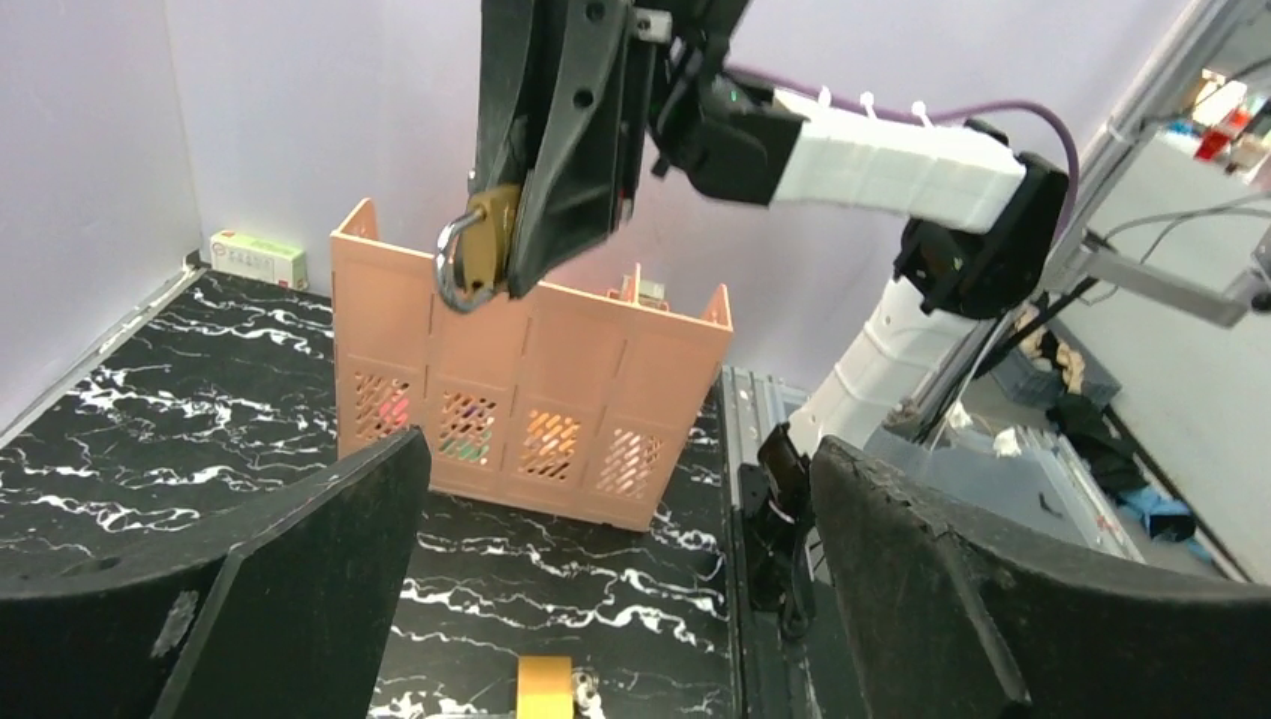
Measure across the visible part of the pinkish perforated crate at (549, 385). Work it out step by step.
Physical size ≈ 32.5 cm
Edge pixels: (334, 328), (696, 416)
Size in the image = √((696 − 334)² + (416 − 328)²) = 373 px
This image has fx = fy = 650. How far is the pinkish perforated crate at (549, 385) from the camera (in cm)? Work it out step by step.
Distance from the camera = focal length × physical size ÷ size in the image = 650 × 32.5 ÷ 373 = 56.6 cm
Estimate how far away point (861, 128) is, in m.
0.39
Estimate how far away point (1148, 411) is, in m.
2.44
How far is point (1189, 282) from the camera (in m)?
0.76
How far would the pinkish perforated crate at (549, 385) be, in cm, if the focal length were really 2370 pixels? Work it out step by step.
Distance from the camera = focal length × physical size ÷ size in the image = 2370 × 32.5 ÷ 373 = 206.5 cm
